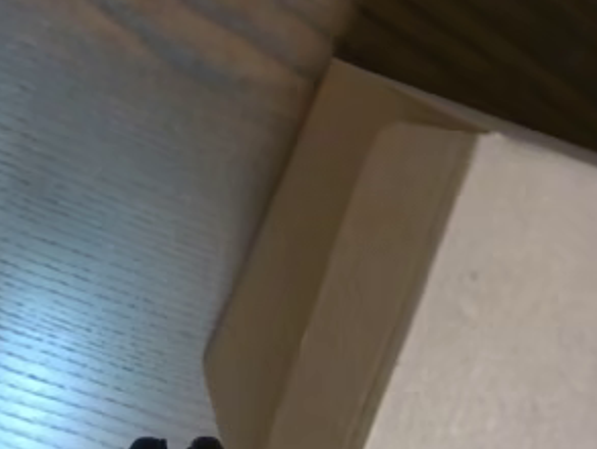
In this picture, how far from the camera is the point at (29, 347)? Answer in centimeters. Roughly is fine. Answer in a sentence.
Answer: From the lens, the point at (29, 347) is about 25 centimeters away.
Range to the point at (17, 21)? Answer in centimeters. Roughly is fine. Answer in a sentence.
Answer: The distance from the camera to the point at (17, 21) is 20 centimeters.
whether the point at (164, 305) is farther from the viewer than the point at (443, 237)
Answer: Yep.
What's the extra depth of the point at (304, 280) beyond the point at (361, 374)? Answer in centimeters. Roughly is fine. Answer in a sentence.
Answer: From the camera, the point at (304, 280) is more distant than the point at (361, 374) by 4 centimeters.
